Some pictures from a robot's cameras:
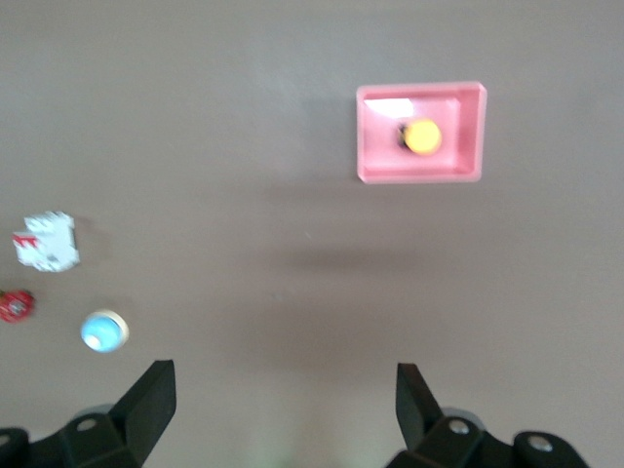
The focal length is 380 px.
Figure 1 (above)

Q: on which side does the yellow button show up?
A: Right.
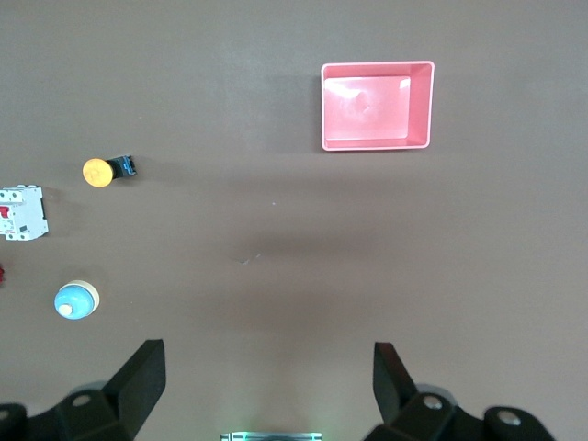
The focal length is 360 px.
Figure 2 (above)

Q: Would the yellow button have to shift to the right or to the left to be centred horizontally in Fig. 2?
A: Right.
